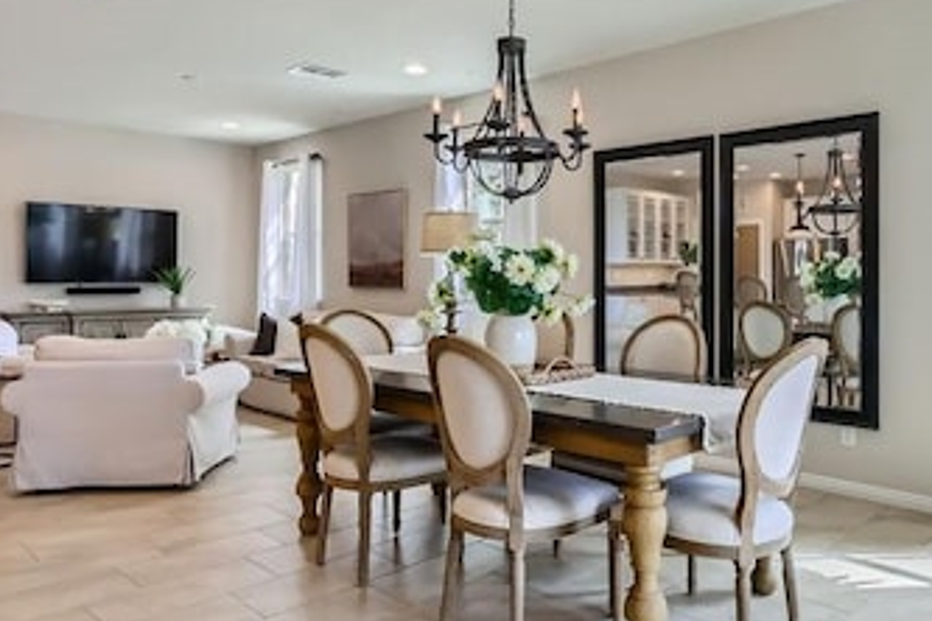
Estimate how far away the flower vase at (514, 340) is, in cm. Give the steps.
Opposite edges: (517, 315), (517, 372)
Real span ≈ 24.2 cm
Span in the image = 372 - 315 = 57 px
Focal length ≈ 780 px
Distance = focal length * real span / span in the image = 780 * 24.2 / 57 = 331.2 cm
